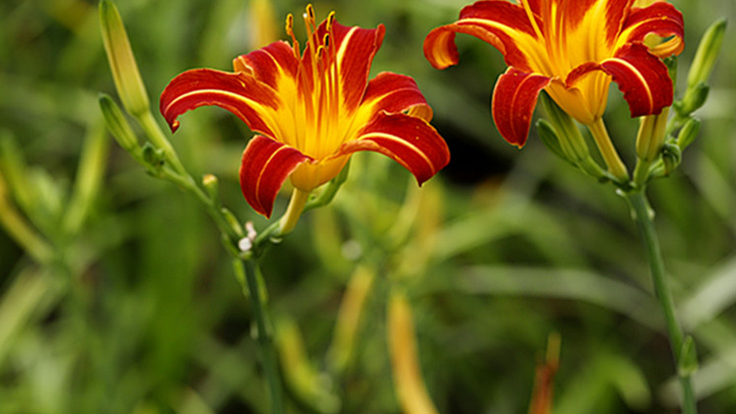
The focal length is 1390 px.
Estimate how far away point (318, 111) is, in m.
0.547
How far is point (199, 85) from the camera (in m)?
0.533
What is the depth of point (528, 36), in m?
0.536
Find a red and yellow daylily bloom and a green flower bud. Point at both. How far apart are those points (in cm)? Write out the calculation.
Red and yellow daylily bloom: at (313, 108), depth ≈ 54.7 cm
Green flower bud: at (121, 59), depth ≈ 58.6 cm
Difference in the image plane ≈ 8.6 cm
Depth difference = 58.6 - 54.7 = 3.9 cm
Distance = √(difference in the image plane² + depth difference²) = √(8.6² + 3.9²) = 9.4 cm
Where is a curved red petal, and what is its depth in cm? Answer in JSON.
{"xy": [221, 96], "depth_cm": 52.9}
